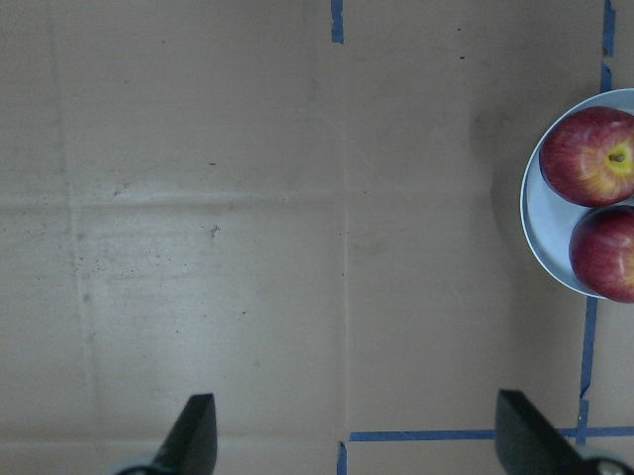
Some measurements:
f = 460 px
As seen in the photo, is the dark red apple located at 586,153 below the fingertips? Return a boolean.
False
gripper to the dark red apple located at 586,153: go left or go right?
Right
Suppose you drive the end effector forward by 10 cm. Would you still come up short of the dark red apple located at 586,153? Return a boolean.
True
